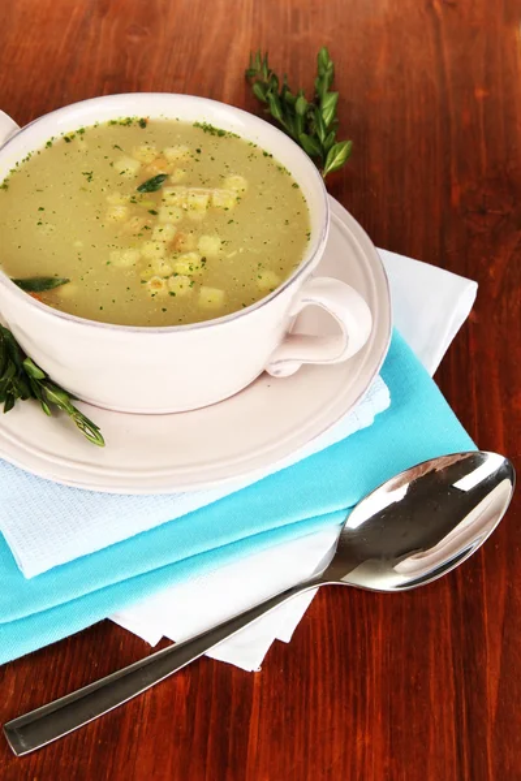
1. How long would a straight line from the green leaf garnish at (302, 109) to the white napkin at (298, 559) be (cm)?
22.4 cm
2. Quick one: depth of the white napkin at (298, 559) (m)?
0.460 m
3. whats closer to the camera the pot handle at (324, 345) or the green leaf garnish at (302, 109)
The pot handle
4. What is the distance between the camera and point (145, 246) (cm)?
45.7 cm
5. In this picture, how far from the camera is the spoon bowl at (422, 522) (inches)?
18.4 in
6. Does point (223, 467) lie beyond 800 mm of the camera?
No
